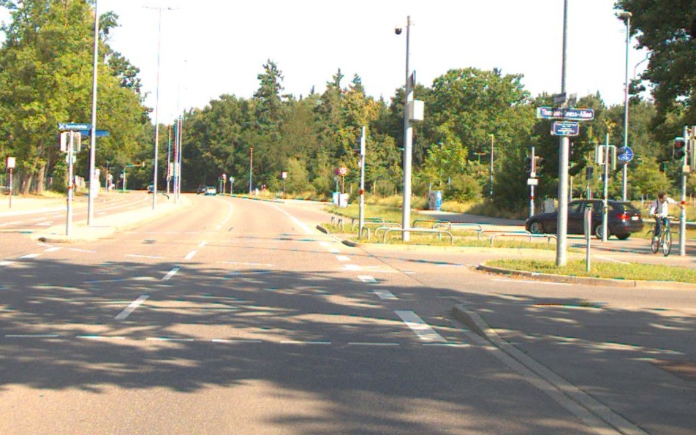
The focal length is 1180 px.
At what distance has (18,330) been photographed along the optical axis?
12.2 meters

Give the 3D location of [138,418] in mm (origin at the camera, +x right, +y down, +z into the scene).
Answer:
(-1374, 1254, 7729)

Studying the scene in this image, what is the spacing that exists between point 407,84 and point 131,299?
18.4m

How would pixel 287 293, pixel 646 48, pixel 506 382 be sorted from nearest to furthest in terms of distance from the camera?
pixel 506 382
pixel 287 293
pixel 646 48

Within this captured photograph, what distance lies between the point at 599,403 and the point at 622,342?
3.49 metres

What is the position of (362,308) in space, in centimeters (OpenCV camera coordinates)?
(19, 113, 1527)

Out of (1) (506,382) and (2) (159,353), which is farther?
(2) (159,353)

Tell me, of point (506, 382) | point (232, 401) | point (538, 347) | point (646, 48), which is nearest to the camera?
point (232, 401)

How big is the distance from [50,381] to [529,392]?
12.1 ft

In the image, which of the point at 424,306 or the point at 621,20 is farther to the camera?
the point at 621,20

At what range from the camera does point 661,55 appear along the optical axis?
5294 centimetres

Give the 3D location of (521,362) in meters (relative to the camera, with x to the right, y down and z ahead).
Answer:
(1.56, 1.25, 10.73)

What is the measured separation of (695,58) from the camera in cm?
5060

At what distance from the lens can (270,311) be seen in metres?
14.8

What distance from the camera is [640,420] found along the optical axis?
802cm

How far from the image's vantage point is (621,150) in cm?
4820

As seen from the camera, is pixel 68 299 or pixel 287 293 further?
pixel 287 293

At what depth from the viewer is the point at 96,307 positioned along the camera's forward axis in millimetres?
14830

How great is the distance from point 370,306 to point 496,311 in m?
2.01

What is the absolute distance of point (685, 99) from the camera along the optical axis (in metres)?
51.7

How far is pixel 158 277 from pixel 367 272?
4.09 meters

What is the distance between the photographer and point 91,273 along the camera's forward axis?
2066 centimetres

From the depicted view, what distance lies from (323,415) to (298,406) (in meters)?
0.26
